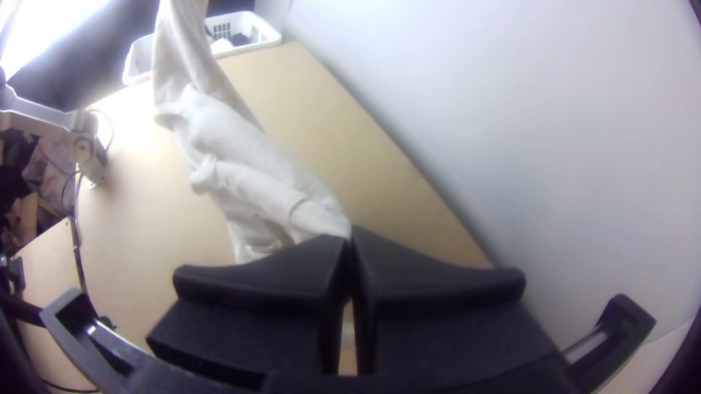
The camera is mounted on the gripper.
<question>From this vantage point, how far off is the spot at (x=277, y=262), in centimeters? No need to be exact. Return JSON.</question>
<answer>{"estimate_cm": 6}</answer>
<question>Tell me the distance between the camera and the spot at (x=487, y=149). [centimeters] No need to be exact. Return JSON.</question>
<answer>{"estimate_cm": 51}</answer>
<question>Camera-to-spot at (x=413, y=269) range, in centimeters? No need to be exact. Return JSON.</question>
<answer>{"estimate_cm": 5}</answer>
